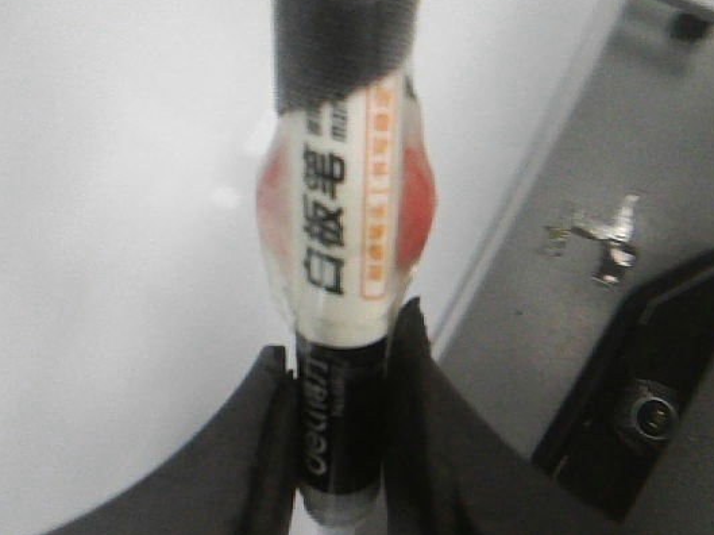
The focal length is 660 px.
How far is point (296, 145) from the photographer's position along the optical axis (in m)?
0.087

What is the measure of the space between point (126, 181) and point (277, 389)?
14.6 centimetres

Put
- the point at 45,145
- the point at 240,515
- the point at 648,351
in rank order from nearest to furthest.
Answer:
the point at 240,515 < the point at 45,145 < the point at 648,351

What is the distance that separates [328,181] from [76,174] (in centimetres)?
15.3

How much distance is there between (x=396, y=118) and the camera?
86 millimetres

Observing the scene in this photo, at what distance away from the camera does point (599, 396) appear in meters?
0.944

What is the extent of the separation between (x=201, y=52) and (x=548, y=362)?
932 mm

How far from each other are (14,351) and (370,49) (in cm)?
19.0

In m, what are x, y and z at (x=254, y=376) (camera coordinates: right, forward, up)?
(-0.017, 0.110, -0.018)

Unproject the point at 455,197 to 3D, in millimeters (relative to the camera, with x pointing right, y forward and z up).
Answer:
(52, 346, 36)

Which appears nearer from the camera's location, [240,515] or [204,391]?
[240,515]

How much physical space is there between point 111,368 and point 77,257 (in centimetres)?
4.8

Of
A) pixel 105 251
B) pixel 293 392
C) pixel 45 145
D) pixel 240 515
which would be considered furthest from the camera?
pixel 105 251

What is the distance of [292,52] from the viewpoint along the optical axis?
8.2 centimetres

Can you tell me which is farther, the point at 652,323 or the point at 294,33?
the point at 652,323

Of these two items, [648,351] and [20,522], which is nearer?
[20,522]

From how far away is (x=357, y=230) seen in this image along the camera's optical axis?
0.092m

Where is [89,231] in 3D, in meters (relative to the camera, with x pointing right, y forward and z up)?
(-0.090, 0.223, 0.012)

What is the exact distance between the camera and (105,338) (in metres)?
0.242

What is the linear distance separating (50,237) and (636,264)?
1000 mm

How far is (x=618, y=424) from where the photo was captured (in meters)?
0.865

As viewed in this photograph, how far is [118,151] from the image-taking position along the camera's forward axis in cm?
21.9

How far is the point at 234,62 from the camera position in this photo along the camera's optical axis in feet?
0.776
